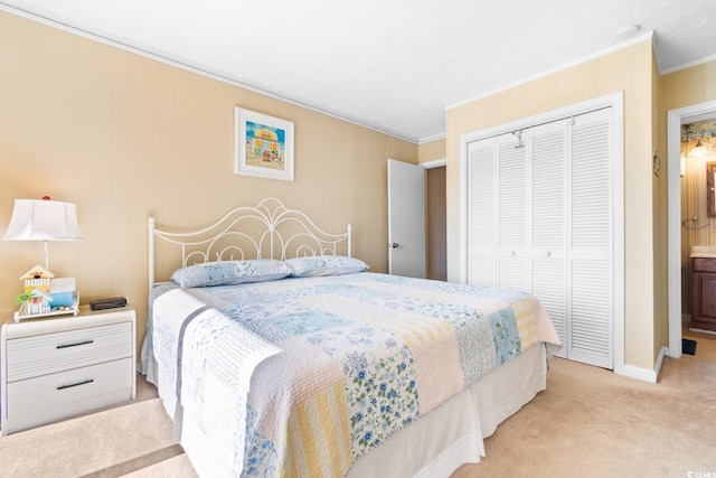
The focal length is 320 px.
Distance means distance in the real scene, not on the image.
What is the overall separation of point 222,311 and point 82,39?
2326 mm

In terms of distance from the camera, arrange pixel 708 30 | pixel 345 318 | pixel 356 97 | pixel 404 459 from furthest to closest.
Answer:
pixel 356 97 > pixel 708 30 > pixel 345 318 > pixel 404 459

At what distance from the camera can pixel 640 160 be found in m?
2.47

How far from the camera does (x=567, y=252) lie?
2.85 metres

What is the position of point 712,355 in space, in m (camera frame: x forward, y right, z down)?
(2.92, 3.21, 1.05)

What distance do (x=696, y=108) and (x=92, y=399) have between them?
4.99 m

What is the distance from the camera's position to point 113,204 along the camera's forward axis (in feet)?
7.97

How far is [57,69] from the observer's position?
2.24 m

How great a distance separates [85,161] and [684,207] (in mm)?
6267

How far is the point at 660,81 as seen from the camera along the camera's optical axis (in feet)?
9.43

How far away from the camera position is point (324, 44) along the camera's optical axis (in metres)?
2.51

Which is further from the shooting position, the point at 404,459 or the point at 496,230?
the point at 496,230

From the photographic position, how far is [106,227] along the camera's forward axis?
94.5 inches

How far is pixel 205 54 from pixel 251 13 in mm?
717

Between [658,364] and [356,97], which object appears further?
[356,97]

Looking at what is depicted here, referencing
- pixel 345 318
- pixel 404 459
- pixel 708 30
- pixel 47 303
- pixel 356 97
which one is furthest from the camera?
pixel 356 97

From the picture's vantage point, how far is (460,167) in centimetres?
364

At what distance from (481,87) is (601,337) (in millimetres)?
2546

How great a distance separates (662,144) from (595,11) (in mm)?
1443

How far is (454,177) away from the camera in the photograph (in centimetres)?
374

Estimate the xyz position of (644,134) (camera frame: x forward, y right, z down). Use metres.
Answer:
(2.44, 2.17, -0.79)

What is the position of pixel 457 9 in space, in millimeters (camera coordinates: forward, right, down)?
(2137, 656, -1521)

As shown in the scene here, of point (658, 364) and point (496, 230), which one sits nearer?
point (658, 364)
